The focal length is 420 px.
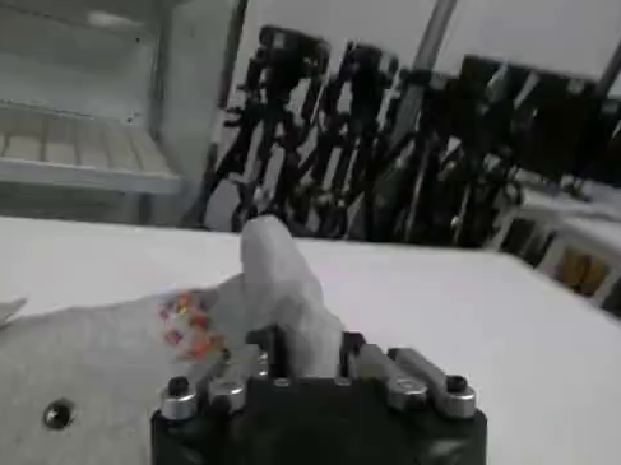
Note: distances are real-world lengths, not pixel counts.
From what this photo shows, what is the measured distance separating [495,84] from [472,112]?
0.590 meters

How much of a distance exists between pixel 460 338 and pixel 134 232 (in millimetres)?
375

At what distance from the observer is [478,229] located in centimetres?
146.4

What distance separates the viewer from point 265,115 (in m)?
1.023

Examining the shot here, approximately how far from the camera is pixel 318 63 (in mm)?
901

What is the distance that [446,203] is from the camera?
1.484 m

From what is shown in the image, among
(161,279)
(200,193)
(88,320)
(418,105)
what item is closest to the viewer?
(88,320)

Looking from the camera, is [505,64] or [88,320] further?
[505,64]

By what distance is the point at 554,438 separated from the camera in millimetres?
364

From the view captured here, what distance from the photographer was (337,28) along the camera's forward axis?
150.7 centimetres

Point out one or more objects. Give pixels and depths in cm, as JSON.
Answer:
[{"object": "shirt", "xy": [98, 366], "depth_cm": 24.5}]

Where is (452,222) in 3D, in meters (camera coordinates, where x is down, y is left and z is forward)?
(-0.030, -0.426, 1.314)

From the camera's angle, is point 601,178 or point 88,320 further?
point 601,178

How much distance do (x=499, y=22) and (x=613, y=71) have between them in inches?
35.23

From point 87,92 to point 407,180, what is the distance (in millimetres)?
951

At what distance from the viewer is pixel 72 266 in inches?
14.25

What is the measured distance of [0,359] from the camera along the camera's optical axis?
0.232 meters

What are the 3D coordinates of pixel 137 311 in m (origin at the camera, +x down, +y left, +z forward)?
(0.055, 0.122, 0.286)
